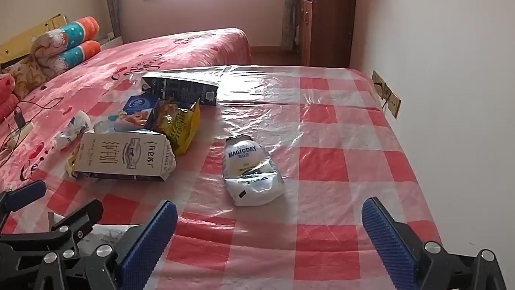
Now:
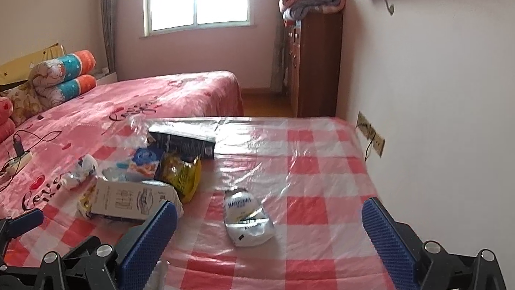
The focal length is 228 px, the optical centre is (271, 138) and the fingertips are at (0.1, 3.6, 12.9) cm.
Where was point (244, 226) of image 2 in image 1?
[246, 181]
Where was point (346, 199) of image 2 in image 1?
[368, 154]
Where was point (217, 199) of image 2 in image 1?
[217, 150]
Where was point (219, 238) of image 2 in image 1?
[217, 195]
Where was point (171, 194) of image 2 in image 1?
[162, 144]
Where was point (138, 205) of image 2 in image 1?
[124, 158]
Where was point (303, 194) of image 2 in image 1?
[318, 144]
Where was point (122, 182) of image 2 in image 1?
[109, 134]
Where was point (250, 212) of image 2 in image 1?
[255, 164]
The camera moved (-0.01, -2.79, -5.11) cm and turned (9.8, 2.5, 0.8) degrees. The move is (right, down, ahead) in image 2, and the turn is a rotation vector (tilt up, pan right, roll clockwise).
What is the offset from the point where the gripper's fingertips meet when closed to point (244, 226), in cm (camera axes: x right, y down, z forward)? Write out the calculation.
Match in image 1: (246, 181)
Lens distortion: small
With the camera's turn undone = (246, 181) rotated by (-9.8, -2.5, -0.8) degrees = (235, 224)
Disparity in x = 235 − 244 = -9 px, too small to triangulate
Depth ≈ 25.9 cm
Right of the camera ≈ -3.4 cm
Down from the camera ≈ 10.7 cm
From the fingertips = (right, down, depth) − fingertips = (-3.4, 10.7, 25.9) − (0.1, 3.6, 12.9) = (-3.5, 7.1, 13.0) cm
Between the fingers? no
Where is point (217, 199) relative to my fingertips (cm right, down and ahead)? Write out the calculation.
Match in image 1: (217, 150)
Lens distortion: too large to triangulate
Depth ≈ 32.7 cm
Right of the camera ≈ -8.2 cm
Down from the camera ≈ 9.3 cm
From the fingertips = (right, down, depth) − fingertips = (-8.2, 9.3, 32.7) − (0.1, 3.6, 12.9) = (-8.3, 5.7, 19.8) cm
Between the fingers? no
